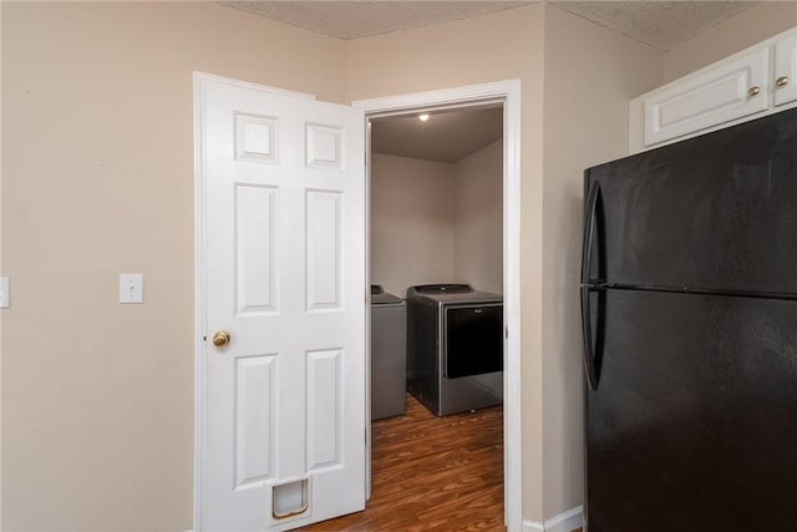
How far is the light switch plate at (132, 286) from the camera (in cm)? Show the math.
Endpoints: (131, 273), (131, 304)
True size ≈ 12.2 cm
Size in pixels = 304 − 273 = 31 px
Focal length ≈ 340 px
Depth = focal length × true size ÷ size in pixels = 340 × 12.2 ÷ 31 = 133.8 cm
